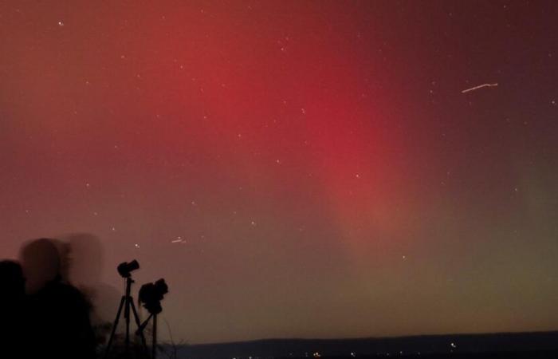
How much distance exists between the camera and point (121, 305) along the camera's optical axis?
181 inches

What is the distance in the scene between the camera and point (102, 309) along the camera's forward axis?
188 inches

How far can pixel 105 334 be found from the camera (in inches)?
205

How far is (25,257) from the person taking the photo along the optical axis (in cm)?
291

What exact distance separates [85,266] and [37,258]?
725mm

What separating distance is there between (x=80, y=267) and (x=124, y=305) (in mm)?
1098

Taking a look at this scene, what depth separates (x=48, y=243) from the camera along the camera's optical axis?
297cm

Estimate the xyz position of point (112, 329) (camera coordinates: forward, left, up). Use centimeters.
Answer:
(441, 126, -114)

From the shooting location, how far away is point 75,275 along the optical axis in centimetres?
343

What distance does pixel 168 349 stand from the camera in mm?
5383

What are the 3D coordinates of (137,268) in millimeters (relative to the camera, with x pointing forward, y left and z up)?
(4434, 1083, -680)

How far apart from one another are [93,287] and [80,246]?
1.68 feet

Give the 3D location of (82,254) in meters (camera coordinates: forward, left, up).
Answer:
(3.73, 1.26, -0.48)

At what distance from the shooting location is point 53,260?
2920mm

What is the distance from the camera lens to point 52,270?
2.90 meters
